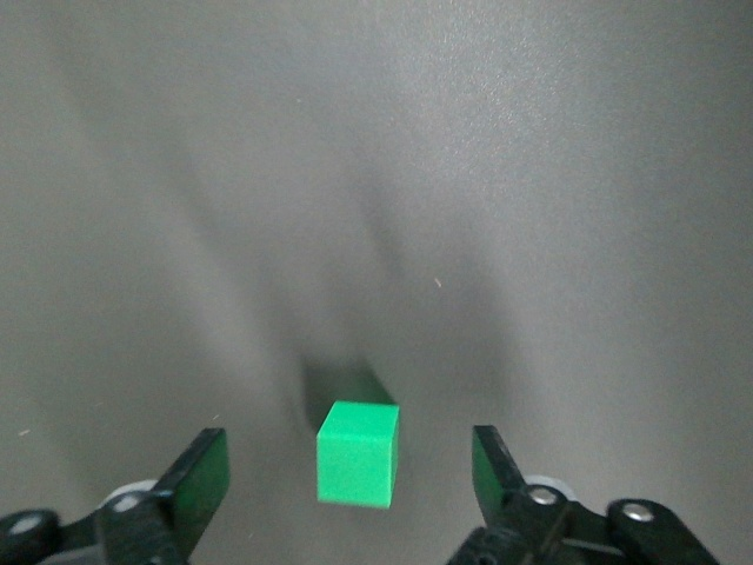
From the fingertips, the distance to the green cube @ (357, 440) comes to 1.8 in.
